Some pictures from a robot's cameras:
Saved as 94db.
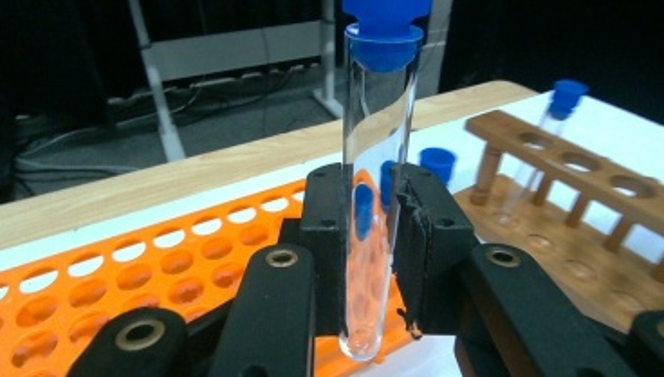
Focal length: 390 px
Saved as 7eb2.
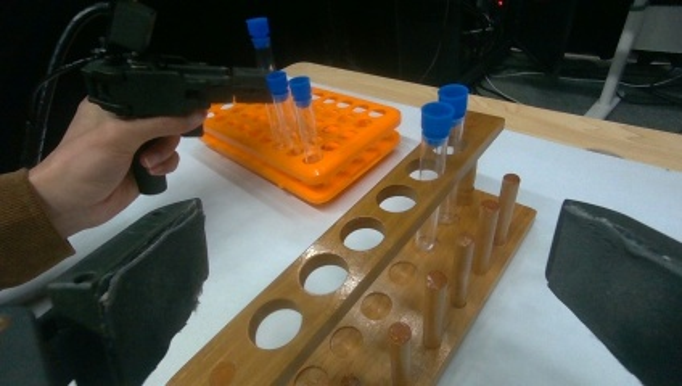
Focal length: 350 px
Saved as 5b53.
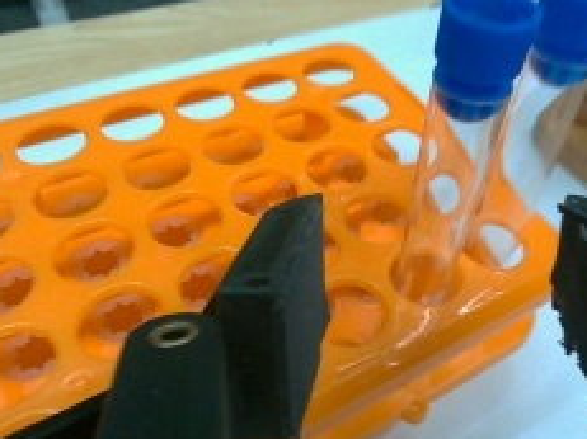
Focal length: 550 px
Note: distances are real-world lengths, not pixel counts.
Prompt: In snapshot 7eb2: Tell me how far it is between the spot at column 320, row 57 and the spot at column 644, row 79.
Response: 57.7 inches.

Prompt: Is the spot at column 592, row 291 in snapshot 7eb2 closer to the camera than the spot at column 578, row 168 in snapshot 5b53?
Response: Yes.

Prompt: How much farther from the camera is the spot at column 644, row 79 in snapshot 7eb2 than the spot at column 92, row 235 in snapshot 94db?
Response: 49.3 inches.

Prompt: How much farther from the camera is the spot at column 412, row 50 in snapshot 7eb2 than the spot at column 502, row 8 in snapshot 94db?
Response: 12.6 inches.

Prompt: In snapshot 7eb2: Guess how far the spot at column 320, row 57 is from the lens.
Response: 66.6 inches.

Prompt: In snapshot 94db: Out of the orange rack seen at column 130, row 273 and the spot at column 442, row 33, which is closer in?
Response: The orange rack seen at column 130, row 273.

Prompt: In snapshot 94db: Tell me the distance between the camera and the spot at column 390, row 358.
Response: 8.8 inches.

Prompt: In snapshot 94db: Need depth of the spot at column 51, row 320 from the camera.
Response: 7.4 inches.

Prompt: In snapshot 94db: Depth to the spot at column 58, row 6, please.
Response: 48.5 inches.

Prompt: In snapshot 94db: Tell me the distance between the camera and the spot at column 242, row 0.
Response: 73.2 inches.

